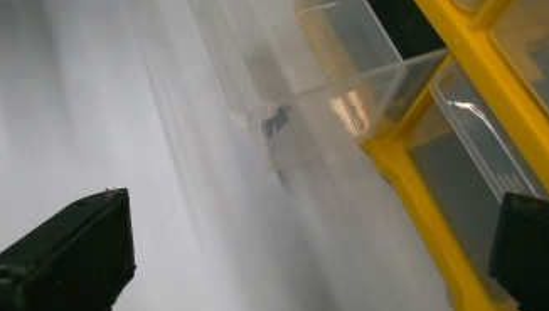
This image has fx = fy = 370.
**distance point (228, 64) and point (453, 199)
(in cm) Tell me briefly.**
approx 14.3 cm

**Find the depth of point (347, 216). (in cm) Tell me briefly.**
23.9 cm.

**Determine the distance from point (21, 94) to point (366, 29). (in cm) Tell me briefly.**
Close to 24.3 cm.

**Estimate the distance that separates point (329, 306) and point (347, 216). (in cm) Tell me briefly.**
Somewhere around 5.8 cm.

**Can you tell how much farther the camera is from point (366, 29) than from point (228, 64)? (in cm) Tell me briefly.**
Roughly 3.5 cm farther from the camera.

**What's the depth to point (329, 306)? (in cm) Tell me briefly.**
Roughly 21.5 cm.

